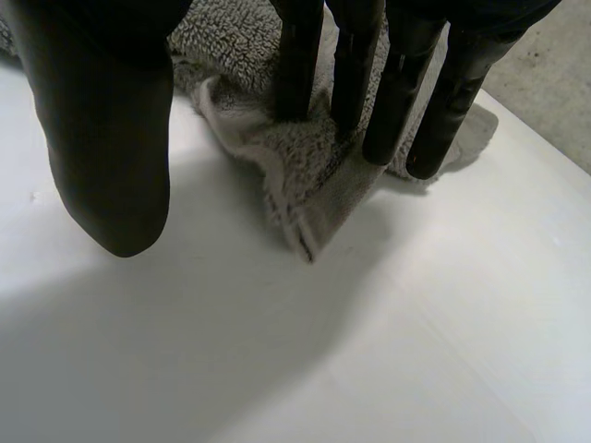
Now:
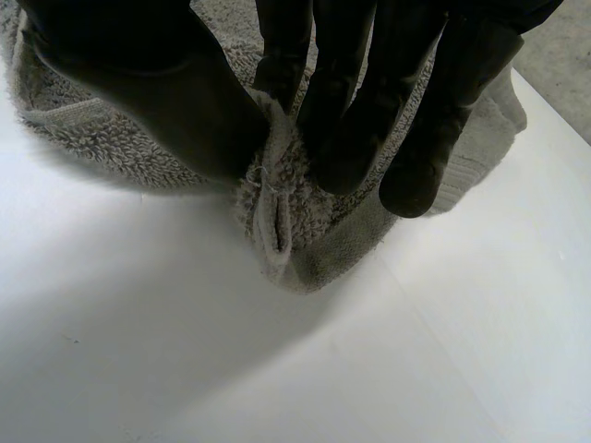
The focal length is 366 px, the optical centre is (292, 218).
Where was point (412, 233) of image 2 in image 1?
[398, 226]
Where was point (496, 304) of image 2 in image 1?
[505, 298]
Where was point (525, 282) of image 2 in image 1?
[528, 272]
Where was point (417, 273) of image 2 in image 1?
[413, 270]
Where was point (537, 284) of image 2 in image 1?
[540, 273]
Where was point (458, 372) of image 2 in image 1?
[483, 387]
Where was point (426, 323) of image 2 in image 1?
[433, 330]
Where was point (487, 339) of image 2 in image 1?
[505, 341]
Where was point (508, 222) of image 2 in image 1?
[495, 210]
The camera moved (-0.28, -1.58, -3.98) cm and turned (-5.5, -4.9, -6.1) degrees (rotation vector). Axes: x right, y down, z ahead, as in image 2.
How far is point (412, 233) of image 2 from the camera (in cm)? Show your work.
Match in image 1: (398, 226)
Lens distortion: small
Corrected for the turn = (398, 226) rotated by (5.5, 4.9, 6.1) degrees = (433, 204)
Disparity in y = 204 - 233 = -29 px
Pixels from centre = 204 - 218 = -14 px
Depth = (focal length * move down - pixels from centre * move ahead) / disparity = (366 * (-1.58) - (-14) * (-3.98)) / (-29) = (-578.28 - 55.72) / (-29) = -634 / (-29) = 21.9 cm
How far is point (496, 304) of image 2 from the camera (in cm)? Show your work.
Match in image 1: (505, 298)
Lens distortion: small
Corrected for the turn = (505, 298) rotated by (5.5, 4.9, 6.1) degrees = (536, 290)
Disparity in x = 536 - 496 = 40 px
Pixels from centre = 536 - 292 = 244 px
Depth = (focal length * move right - pixels from centre * move ahead) / disparity = (366 * (-0.28) - 244 * (-3.98)) / 40 = (-102.48 - (-971.12)) / 40 = 868.64 / 40 = 21.7 cm
